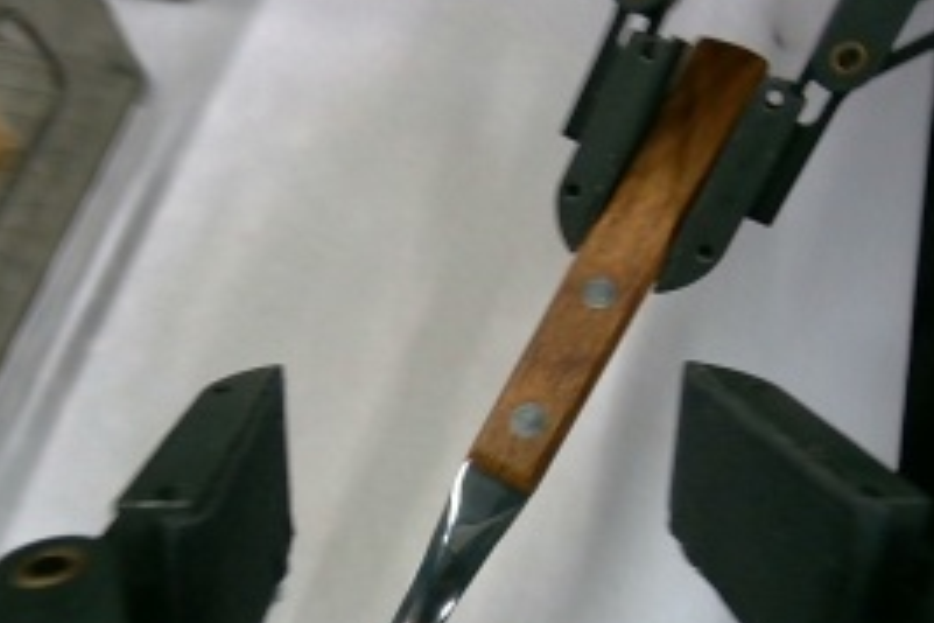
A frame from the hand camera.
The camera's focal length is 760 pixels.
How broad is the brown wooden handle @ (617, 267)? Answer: approx. 1.2 centimeters
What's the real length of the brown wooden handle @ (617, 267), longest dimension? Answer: approx. 7.7 centimeters
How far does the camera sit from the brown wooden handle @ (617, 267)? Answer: approx. 11.9 centimeters
